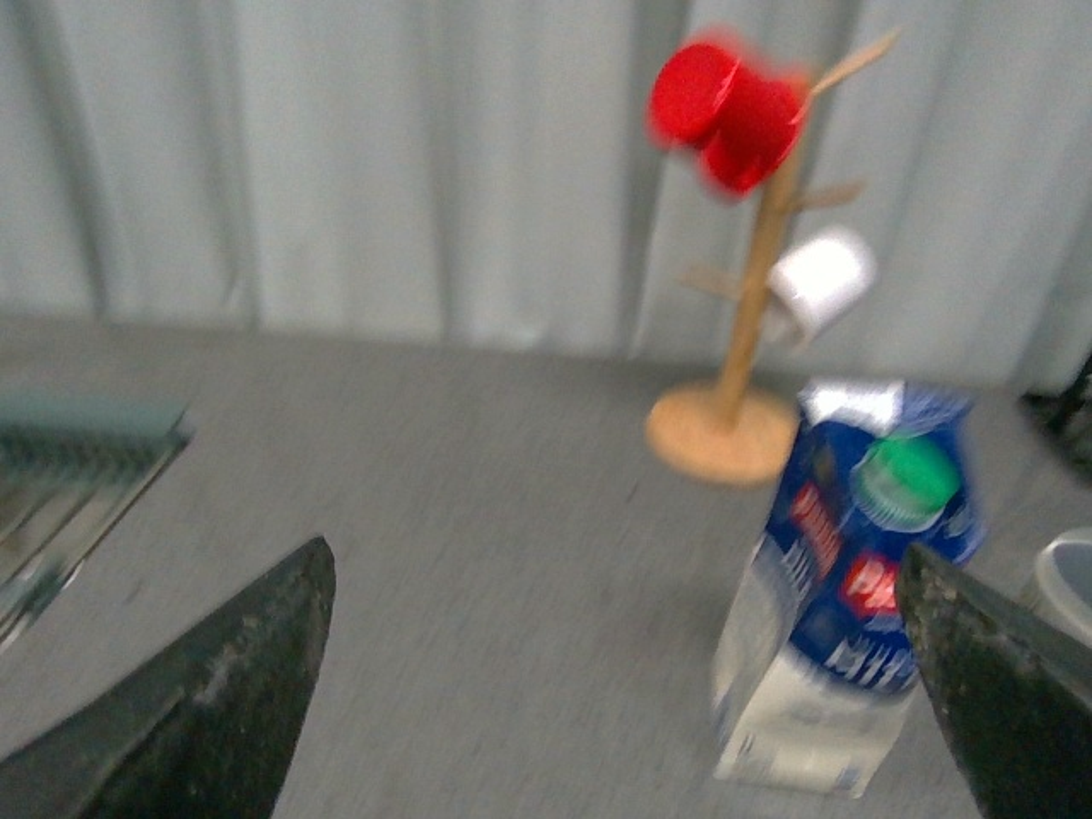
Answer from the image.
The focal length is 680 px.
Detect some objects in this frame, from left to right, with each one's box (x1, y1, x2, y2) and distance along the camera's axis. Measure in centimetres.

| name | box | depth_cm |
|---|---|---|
| wooden mug tree | [647, 32, 897, 485] | 40.4 |
| blue and white carton | [713, 382, 985, 797] | 28.1 |
| white cup | [764, 225, 875, 348] | 50.9 |
| white cup | [1020, 527, 1092, 647] | 37.3 |
| black object | [1022, 353, 1092, 481] | 61.8 |

